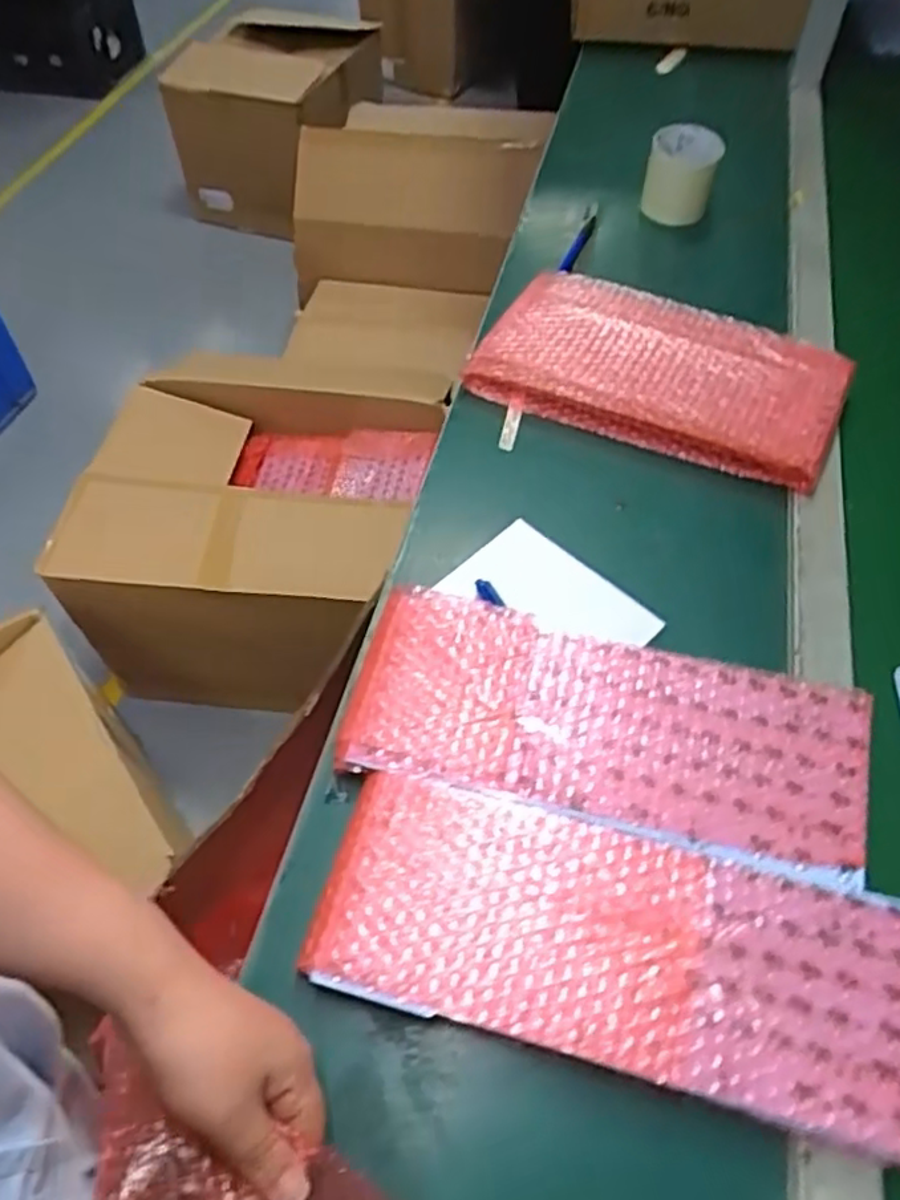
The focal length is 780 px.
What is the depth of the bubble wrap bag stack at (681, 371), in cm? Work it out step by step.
Endpoints: (491, 326), (837, 426)
Physical span: about 33.1 cm
Span in pixels = sqrt((837 - 491)^2 + (426 - 326)^2) = 360 px
Depth = focal length * physical span / span in pixels = 780 * 33.1 / 360 = 71.7 cm
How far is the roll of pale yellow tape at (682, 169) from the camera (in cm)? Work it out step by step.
Endpoints: (693, 123), (671, 227)
Physical span: about 12.1 cm
Span in pixels = sqrt((693 - 671)^2 + (227 - 123)^2) = 106 px
Depth = focal length * physical span / span in pixels = 780 * 12.1 / 106 = 89.0 cm
